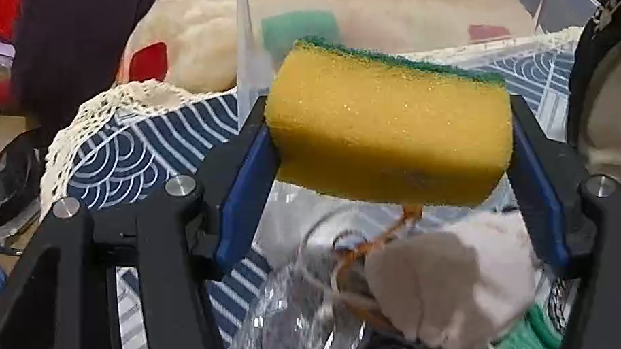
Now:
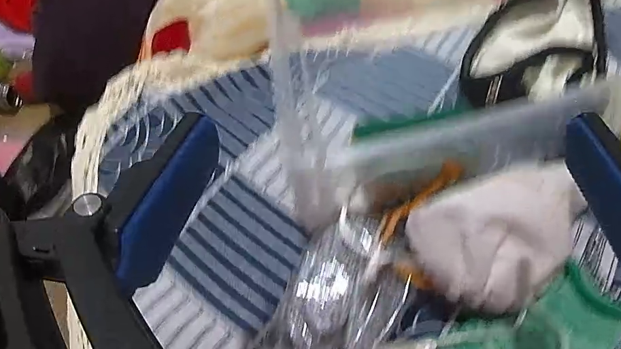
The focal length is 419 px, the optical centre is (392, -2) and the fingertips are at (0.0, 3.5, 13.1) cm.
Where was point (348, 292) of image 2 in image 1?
[304, 327]
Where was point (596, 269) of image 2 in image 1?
[559, 313]
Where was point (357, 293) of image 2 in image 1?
[313, 329]
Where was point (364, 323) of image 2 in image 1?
out of view
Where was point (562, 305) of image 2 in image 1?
out of view
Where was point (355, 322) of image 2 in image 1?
out of view
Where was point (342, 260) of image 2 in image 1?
[300, 296]
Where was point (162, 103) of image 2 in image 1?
[133, 125]
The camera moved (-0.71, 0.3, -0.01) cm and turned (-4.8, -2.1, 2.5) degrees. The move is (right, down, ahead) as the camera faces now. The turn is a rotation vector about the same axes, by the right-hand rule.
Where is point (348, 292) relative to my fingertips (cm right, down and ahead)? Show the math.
Match in image 1: (304, 327)
Lens distortion: too large to triangulate
Estimated depth ≈ 14.1 cm
Right of the camera ≈ -1.8 cm
Down from the camera ≈ 12.1 cm
From the fingertips = (right, down, depth) − fingertips = (-1.8, 12.1, 14.1) − (0.0, 3.5, 13.1) = (-1.8, 8.6, 1.0) cm
Between the fingers? no
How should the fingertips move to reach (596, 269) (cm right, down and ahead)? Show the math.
Match in image 1: (559, 313)
Lens distortion: too large to triangulate
Estimated depth ≈ 17.4 cm
Right of the camera ≈ 11.1 cm
Down from the camera ≈ 14.9 cm
From the fingertips = (right, down, depth) − fingertips = (11.1, 14.9, 17.4) − (0.0, 3.5, 13.1) = (11.1, 11.4, 4.3) cm
Between the fingers? no
